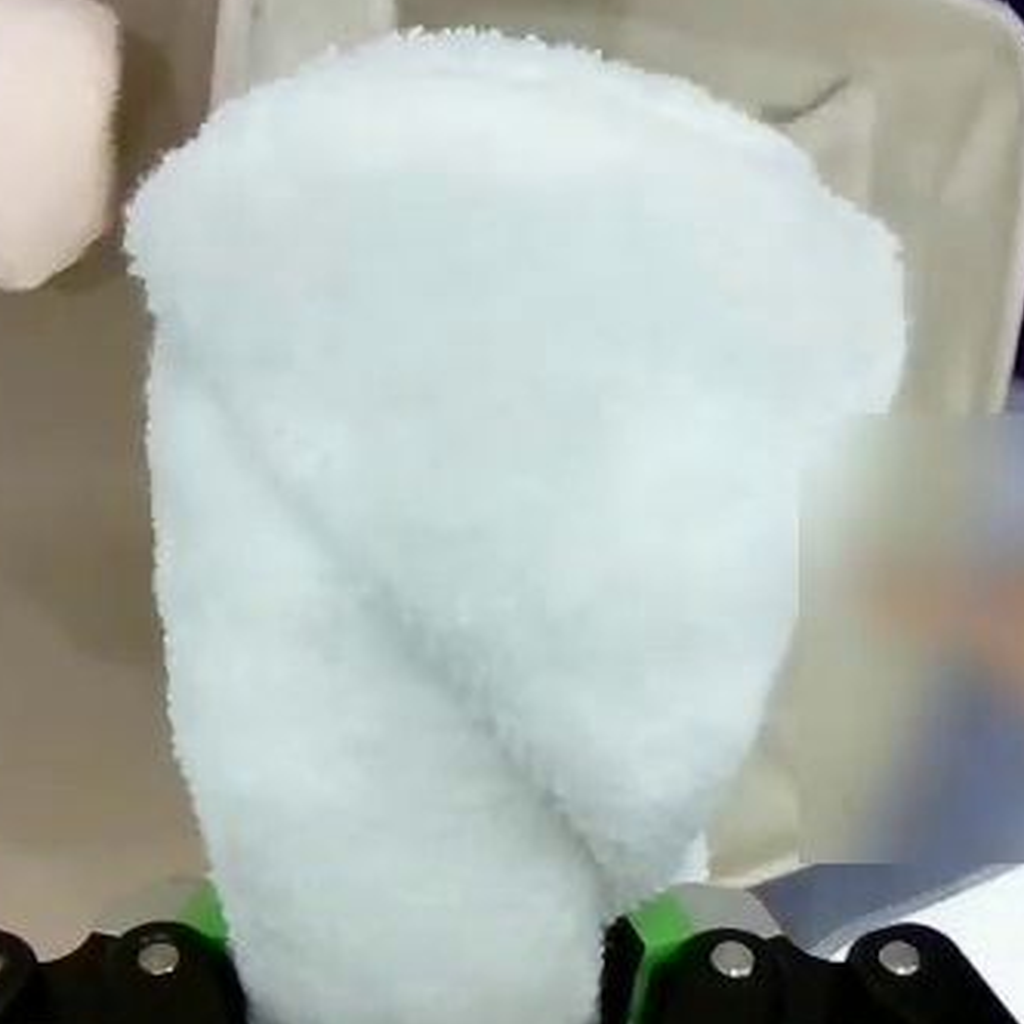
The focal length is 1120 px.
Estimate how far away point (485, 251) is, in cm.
8.6
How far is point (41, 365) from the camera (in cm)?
31.6
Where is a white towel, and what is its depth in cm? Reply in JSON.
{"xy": [510, 522], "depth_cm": 9.2}
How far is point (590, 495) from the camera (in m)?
0.092
